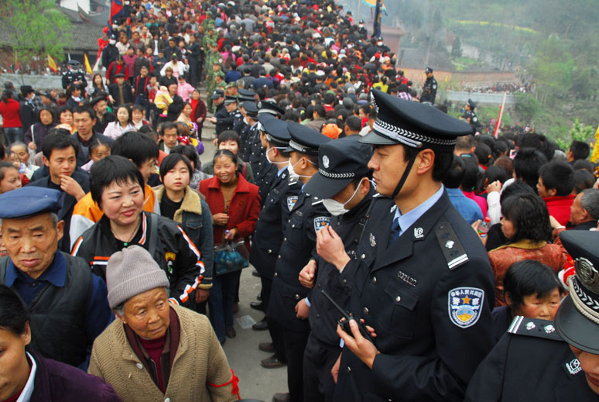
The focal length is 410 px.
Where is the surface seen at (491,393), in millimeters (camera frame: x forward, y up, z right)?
(1366, -646, 645)

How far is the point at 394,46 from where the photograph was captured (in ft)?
167

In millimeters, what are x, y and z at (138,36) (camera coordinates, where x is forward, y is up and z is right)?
(14492, 5834, -5710)

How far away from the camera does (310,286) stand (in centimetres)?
252

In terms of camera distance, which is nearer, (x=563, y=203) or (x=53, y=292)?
(x=53, y=292)

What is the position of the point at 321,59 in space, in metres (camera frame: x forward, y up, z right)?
(14.97, 5.20, 0.81)

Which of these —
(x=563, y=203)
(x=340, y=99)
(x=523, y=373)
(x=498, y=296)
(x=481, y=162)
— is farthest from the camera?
(x=340, y=99)

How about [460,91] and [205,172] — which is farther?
[460,91]

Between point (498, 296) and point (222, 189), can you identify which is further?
point (222, 189)

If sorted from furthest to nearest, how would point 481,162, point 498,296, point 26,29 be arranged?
point 26,29 > point 481,162 > point 498,296

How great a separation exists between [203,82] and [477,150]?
40.5 feet

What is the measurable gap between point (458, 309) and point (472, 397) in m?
0.30

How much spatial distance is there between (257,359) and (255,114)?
468 cm

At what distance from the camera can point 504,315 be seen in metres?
2.00

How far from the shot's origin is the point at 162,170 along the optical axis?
318cm

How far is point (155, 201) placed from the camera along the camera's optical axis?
3.03 m

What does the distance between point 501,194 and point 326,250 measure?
7.77 ft

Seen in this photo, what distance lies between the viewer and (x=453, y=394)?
154 cm

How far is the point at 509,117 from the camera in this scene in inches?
1512

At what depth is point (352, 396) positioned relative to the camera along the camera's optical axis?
6.12ft

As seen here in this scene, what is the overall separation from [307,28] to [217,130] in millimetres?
13573

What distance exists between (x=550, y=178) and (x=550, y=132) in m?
39.8

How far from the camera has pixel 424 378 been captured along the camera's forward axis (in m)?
1.56
